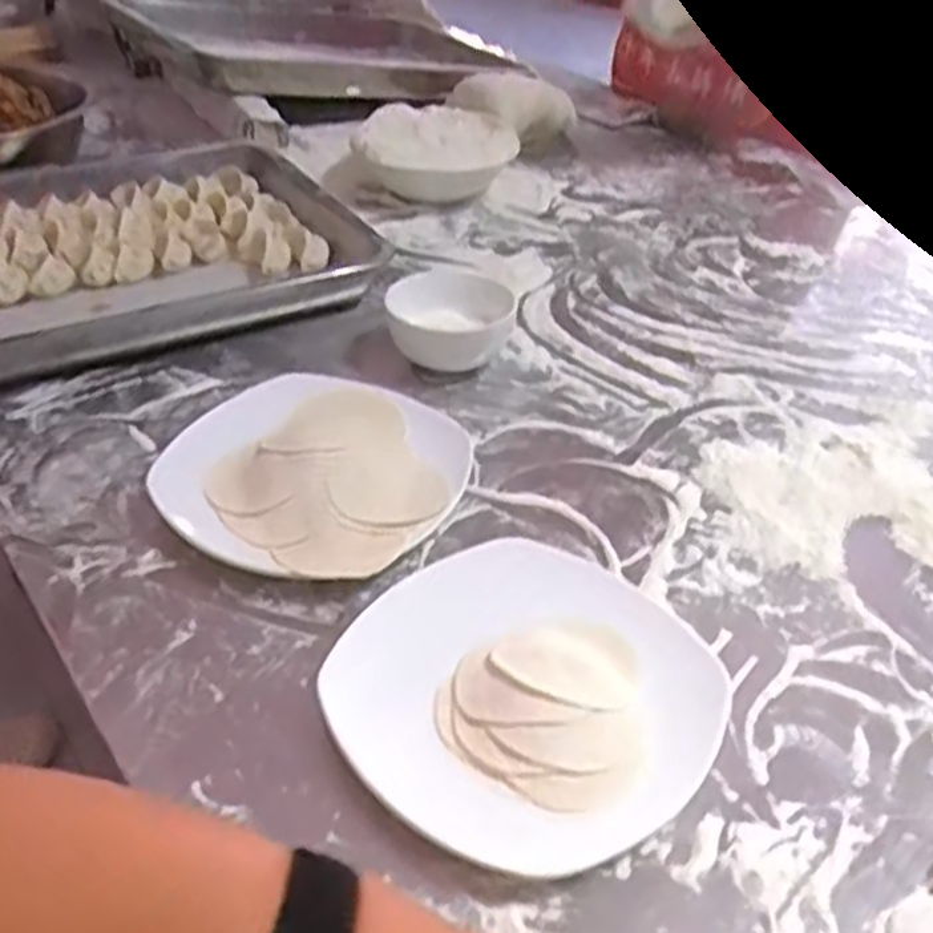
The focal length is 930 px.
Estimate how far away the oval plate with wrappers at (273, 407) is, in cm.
59.5
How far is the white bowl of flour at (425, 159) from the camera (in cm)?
103.1
